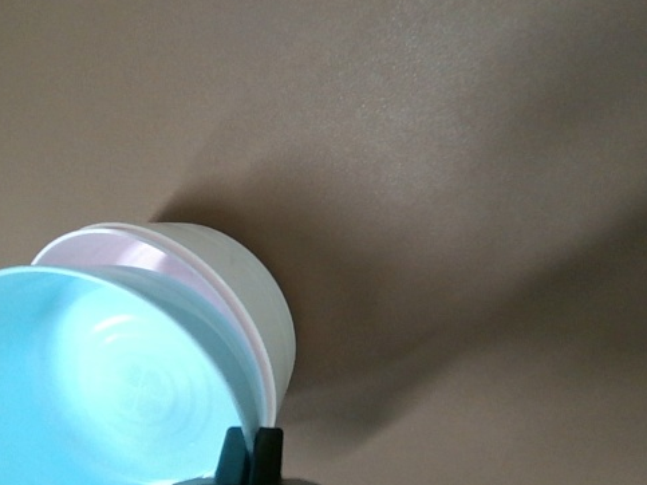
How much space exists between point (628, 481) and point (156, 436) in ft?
0.573

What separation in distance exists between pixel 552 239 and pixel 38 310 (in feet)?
0.592

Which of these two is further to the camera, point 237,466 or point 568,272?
point 568,272

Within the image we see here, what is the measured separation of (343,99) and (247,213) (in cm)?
6.1

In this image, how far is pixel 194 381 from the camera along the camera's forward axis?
0.619ft

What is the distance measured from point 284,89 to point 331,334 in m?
0.099

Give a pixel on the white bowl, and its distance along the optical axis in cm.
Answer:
[248,299], 18.1 cm

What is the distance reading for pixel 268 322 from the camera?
187mm

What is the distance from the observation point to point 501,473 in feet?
0.668

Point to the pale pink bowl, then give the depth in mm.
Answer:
(134, 249), 187 mm

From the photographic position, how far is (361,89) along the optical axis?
18.7 centimetres

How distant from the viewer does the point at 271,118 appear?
0.662 ft

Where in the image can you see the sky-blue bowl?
(59, 390)

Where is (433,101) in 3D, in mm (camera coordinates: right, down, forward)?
(37, -47, 179)

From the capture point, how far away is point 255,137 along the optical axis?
0.206 m

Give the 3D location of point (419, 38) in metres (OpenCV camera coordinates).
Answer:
(0.031, -0.067, 0.176)

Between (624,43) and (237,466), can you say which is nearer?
(237,466)

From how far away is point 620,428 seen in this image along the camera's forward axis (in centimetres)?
18.3

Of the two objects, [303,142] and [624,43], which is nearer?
[624,43]

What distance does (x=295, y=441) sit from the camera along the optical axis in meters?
0.237
